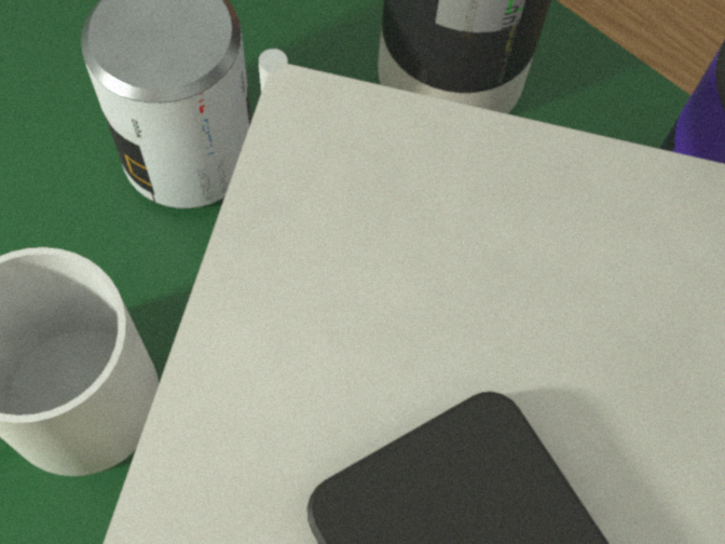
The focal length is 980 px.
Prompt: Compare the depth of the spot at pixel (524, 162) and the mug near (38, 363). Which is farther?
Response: mug near (38, 363)

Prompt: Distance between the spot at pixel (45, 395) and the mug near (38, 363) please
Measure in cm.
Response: 1.8

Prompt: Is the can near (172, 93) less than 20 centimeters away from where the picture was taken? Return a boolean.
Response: false

